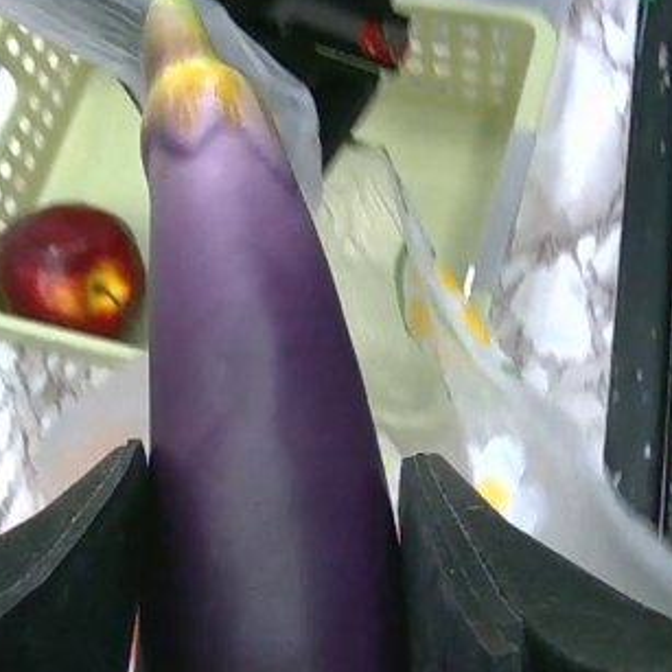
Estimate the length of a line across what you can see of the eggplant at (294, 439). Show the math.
Real span ≈ 3.7 cm
Edge pixels: (151, 437), (376, 441)
Span in pixels = √((376 − 151)² + (441 − 437)²) = 225 px
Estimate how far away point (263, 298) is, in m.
0.14
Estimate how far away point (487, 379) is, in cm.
28.2
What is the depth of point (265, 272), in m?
0.14
